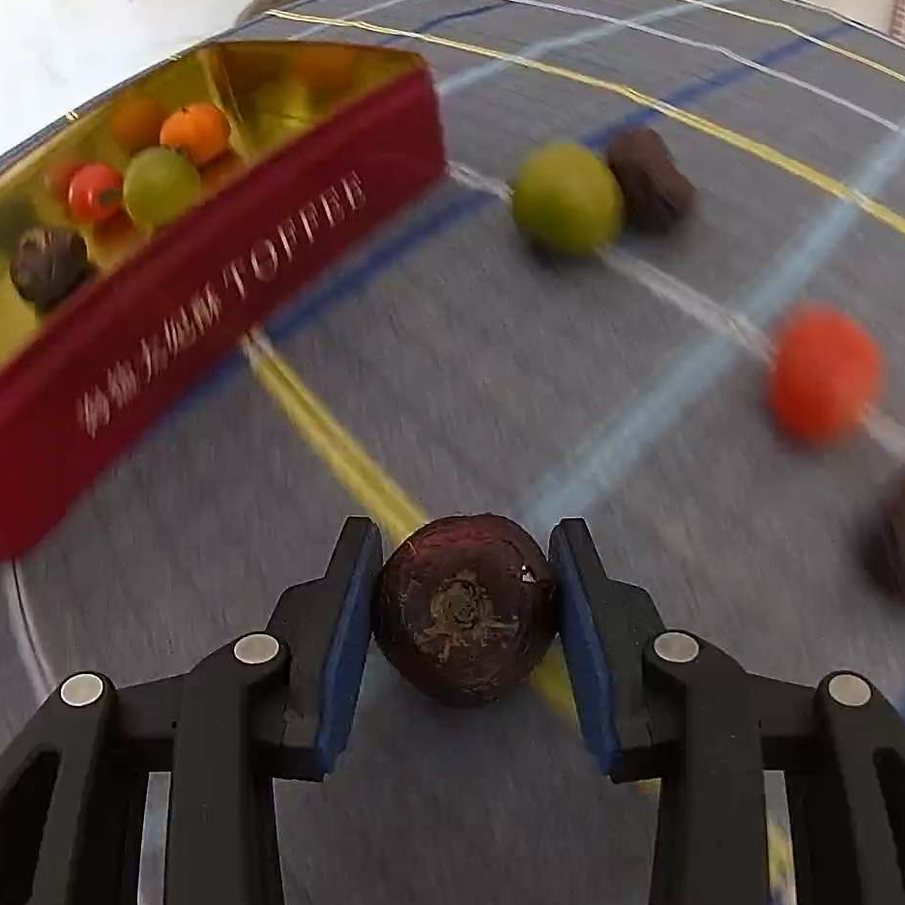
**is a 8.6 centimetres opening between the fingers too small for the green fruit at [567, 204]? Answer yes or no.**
No.

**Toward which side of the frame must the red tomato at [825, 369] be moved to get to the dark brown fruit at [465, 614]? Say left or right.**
Left.

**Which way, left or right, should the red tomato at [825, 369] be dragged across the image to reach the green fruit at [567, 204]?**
Left.

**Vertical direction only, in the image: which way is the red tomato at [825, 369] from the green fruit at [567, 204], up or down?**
Down.

